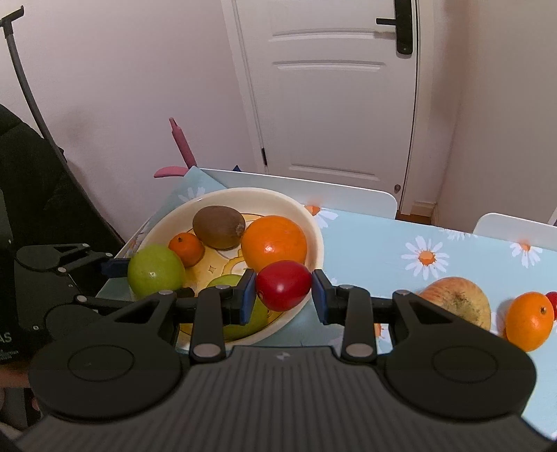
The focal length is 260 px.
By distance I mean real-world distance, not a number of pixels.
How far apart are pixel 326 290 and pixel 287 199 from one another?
189mm

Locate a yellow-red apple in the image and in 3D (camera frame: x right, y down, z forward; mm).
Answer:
(456,297), at (122, 57, 146)

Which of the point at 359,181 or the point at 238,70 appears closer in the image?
the point at 238,70

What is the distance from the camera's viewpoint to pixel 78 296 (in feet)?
0.408

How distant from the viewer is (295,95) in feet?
3.608

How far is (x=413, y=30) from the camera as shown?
0.697m

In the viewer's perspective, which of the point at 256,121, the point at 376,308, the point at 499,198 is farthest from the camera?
the point at 256,121

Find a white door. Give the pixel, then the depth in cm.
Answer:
[331, 87], 100.9 cm

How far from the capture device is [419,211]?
126.4 centimetres

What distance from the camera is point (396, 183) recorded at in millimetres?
1216

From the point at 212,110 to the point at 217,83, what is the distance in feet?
0.426

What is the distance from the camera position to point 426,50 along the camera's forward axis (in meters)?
0.728

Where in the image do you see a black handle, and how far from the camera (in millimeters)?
(403, 24), 686 millimeters

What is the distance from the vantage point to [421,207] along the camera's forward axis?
1.243 meters

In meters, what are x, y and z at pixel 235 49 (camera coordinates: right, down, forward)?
(-0.215, -0.773, 1.016)

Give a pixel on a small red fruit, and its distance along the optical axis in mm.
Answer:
[284, 284], 126 mm

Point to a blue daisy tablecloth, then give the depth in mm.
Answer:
[400, 239], 265 mm

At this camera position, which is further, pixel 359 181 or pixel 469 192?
pixel 359 181

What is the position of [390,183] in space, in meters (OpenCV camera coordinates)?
(0.549, -0.167, 1.230)

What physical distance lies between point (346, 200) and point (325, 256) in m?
0.073

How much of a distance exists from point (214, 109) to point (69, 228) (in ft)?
2.679

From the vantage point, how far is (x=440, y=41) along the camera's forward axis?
2.217 feet
